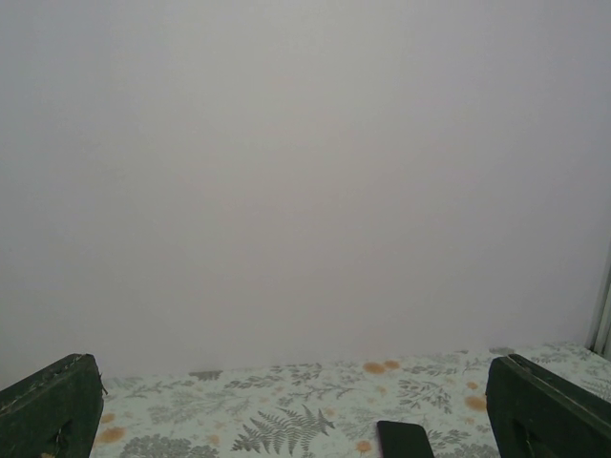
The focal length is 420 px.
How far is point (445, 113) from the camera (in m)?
0.706
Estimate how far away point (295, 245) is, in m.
0.710
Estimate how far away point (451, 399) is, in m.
0.691
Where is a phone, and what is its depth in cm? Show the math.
Pixel: (402, 436)
Opposite edges: (379, 439), (428, 439)
Apparent size = 428 - 379 = 49 px
Physical size ~ 7.1 cm
Depth = focal length * physical size / apparent size = 420 * 7.1 / 49 = 60.9 cm
